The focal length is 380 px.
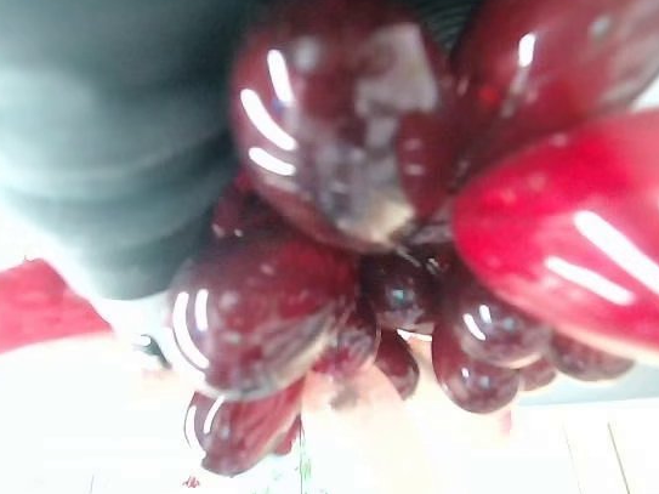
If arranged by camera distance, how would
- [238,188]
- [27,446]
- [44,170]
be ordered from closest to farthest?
[44,170] < [238,188] < [27,446]

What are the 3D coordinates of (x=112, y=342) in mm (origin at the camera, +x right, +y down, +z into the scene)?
(-55, 24, 92)

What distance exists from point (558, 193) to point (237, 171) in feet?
0.165

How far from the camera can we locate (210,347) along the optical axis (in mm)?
63

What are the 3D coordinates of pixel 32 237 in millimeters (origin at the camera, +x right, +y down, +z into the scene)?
(-52, -2, 63)

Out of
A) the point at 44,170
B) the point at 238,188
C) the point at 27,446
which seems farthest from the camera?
the point at 27,446

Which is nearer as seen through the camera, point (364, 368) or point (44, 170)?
point (44, 170)

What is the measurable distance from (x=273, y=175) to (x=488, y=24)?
40 millimetres

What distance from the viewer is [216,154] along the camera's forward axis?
2.45 inches

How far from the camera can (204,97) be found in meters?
0.054

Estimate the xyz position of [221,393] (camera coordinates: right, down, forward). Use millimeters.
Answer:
(-19, 26, 67)

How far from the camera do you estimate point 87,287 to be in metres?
0.072

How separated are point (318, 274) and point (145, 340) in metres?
0.046

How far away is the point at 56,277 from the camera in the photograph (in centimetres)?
9.6

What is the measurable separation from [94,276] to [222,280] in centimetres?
2.7

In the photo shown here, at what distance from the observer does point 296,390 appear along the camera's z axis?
0.090 m

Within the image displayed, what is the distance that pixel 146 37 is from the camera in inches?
1.73

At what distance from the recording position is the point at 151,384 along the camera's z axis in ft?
0.306

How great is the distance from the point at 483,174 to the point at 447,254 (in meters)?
0.029

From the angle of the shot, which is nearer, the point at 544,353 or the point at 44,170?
the point at 44,170

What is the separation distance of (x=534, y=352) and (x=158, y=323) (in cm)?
8.0

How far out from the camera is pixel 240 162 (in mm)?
67

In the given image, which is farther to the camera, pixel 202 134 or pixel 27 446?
pixel 27 446
